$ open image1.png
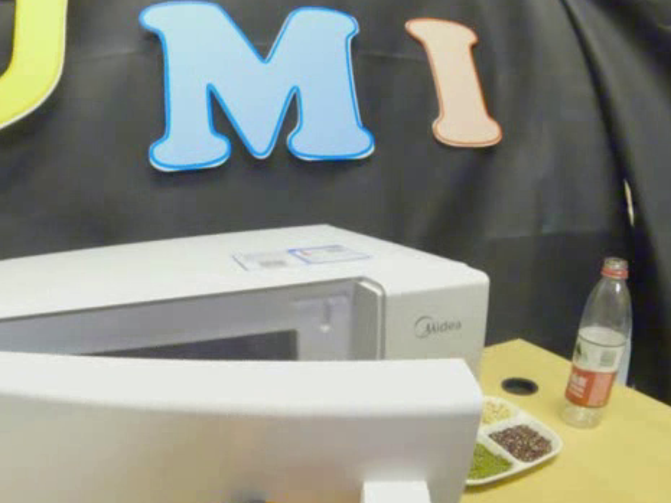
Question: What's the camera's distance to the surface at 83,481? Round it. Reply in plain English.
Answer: Roughly 13 centimetres from the viewpoint.

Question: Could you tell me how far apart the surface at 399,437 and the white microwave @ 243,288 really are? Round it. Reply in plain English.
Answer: I'd say 15 centimetres.

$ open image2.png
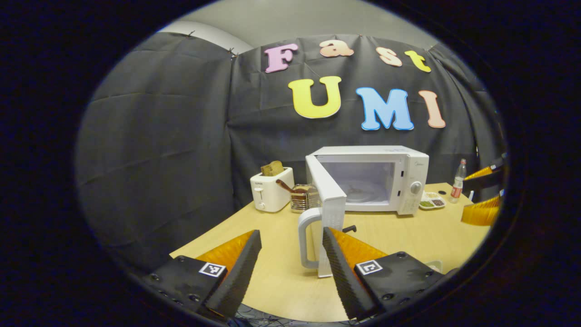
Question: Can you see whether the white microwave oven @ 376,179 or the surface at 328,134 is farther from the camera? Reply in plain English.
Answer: The surface at 328,134 sits farther back.

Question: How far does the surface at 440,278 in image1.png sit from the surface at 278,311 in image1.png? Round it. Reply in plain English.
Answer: About 10 centimetres apart.

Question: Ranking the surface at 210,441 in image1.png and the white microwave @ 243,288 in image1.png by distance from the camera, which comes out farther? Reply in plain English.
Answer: The white microwave @ 243,288 in image1.png is deeper.

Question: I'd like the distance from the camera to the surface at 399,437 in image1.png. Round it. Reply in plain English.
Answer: Maybe 13 centimetres.

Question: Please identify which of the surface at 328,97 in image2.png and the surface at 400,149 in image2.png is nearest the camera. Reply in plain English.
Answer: The closer one is the surface at 400,149 in image2.png.

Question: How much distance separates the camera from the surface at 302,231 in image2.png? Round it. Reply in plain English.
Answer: It's roughly 21 centimetres from the lens.

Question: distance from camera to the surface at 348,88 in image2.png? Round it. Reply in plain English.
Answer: 76 centimetres.

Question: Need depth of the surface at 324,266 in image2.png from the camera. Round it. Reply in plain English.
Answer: Somewhere near 18 centimetres.

